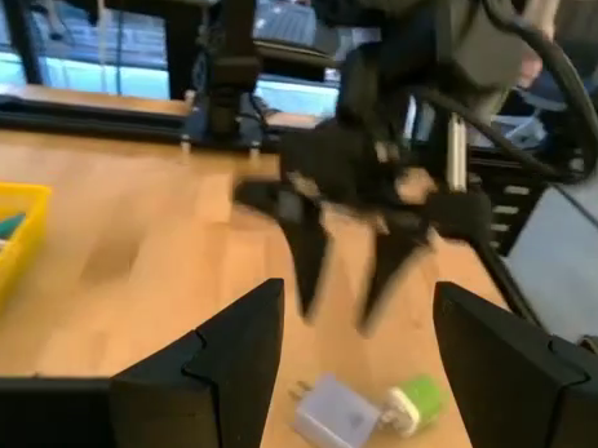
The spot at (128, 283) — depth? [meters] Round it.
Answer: 0.43m.
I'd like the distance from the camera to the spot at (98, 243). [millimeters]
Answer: 472mm.
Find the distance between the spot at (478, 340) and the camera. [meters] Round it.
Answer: 0.08m.
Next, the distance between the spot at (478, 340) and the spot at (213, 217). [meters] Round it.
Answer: 0.48m.
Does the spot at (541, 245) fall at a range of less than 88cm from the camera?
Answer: Nope.
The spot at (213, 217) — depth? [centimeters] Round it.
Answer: 54cm.
